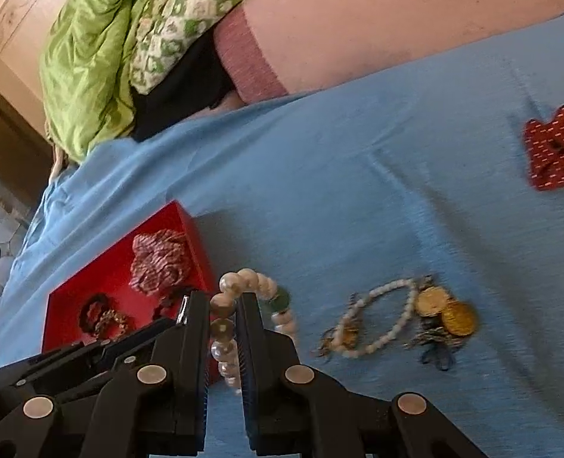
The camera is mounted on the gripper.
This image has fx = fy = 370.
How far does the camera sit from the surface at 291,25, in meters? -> Approximately 0.486 m.
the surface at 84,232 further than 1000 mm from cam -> No.
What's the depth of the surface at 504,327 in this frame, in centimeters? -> Approximately 19.8 cm.
